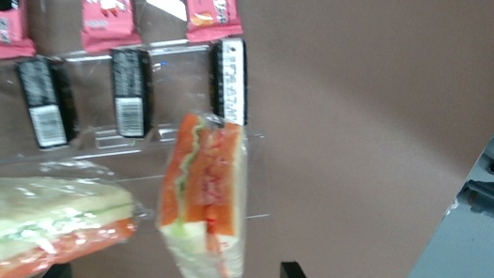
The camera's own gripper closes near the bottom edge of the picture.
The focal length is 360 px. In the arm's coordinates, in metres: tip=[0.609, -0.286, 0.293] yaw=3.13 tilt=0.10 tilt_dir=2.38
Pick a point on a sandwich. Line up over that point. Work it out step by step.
Sandwich: at (203, 193)
Where the gripper would land: (178, 220)
Gap right in the image ≈ 0.016 m
Gap up in the image ≈ 0.009 m
Image right, in the arm's axes = (cos(yaw), sin(yaw)) = (cos(3.13), sin(3.13)) = (-1.000, 0.012)
Image up, in the arm's axes = (-sin(yaw), cos(yaw)) = (-0.012, -1.000)
Move = gap right × image right + gap up × image up = 0.016 × (-1.000, 0.012) + 0.009 × (-0.012, -1.000) = (-0.016, -0.009) m
New position = tip + move = (0.609, -0.286) + (-0.016, -0.009) = (0.593, -0.295) m
Distance to move = √((-0.016)² + (-0.009)²) = 0.018 m
Lined up already (within 0.02 m)? 0.018 < 0.02, so yes
